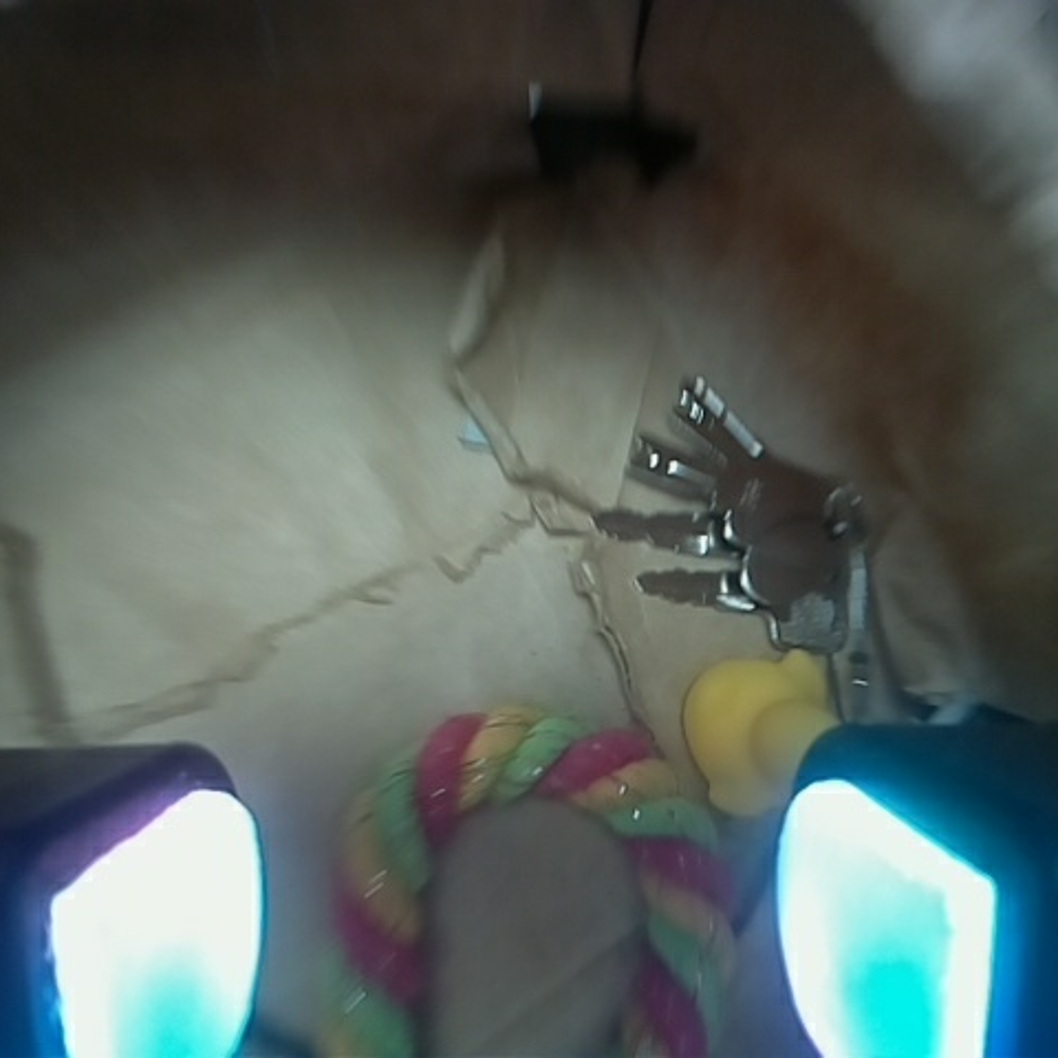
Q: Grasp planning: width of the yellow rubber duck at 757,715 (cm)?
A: 2.9 cm
